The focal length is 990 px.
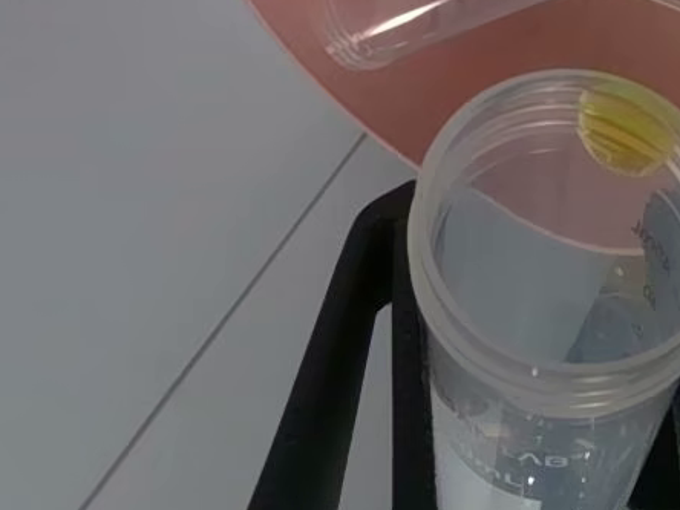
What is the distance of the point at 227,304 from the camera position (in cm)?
42.8

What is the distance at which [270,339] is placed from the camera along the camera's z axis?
1.515 feet

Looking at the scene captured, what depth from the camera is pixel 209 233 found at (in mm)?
401

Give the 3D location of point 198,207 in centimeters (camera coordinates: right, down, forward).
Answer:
(-5.3, -1.8, 39.0)

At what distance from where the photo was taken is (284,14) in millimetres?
276

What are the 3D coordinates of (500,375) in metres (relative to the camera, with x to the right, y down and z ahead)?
(0.016, 0.012, 0.098)

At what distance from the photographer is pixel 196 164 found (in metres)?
0.381

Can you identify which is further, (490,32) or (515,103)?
(490,32)

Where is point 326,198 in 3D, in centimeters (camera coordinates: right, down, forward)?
(-0.5, -2.6, 45.6)

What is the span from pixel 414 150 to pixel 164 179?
4.60 inches

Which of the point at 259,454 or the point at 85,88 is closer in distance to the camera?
the point at 85,88

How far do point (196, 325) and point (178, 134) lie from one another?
0.289 feet

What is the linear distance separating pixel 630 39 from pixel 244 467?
295 millimetres

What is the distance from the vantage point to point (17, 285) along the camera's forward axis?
0.338 meters

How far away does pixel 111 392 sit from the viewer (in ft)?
1.292

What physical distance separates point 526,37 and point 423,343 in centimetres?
20.1

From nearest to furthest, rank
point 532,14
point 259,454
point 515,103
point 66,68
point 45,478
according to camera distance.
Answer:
point 515,103
point 532,14
point 66,68
point 45,478
point 259,454

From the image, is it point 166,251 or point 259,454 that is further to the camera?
point 259,454

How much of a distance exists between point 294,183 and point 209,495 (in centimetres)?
15.2

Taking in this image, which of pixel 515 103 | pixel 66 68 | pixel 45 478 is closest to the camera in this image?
pixel 515 103

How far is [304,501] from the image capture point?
0.271 feet

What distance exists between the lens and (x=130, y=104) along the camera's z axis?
1.127 feet
